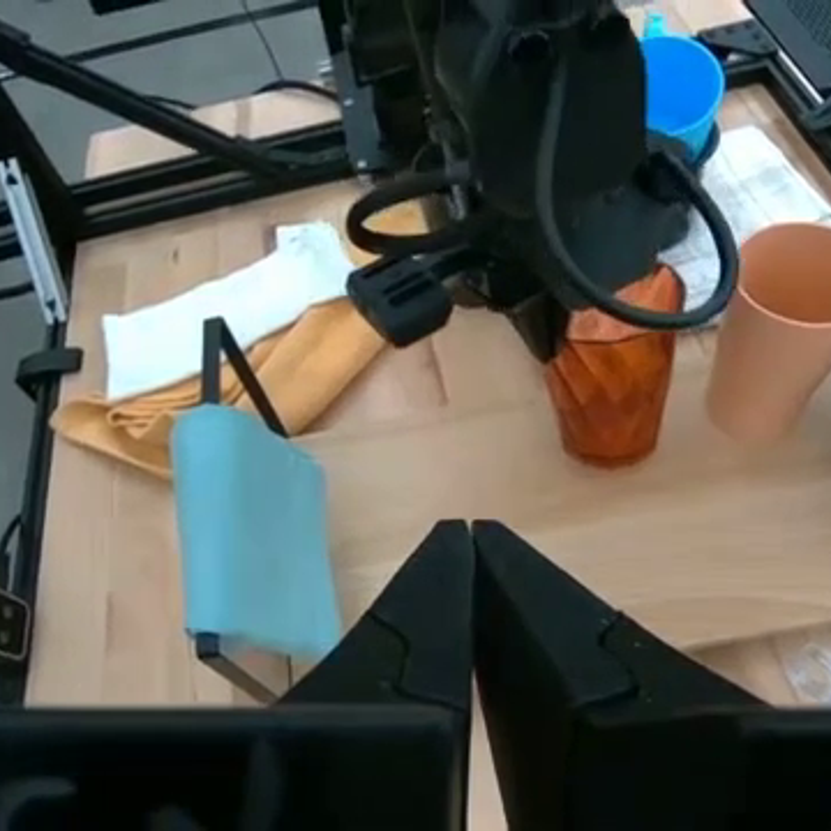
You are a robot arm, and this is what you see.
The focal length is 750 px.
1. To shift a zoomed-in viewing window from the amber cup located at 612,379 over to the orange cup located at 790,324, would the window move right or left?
right
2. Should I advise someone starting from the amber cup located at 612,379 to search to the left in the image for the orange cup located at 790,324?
no
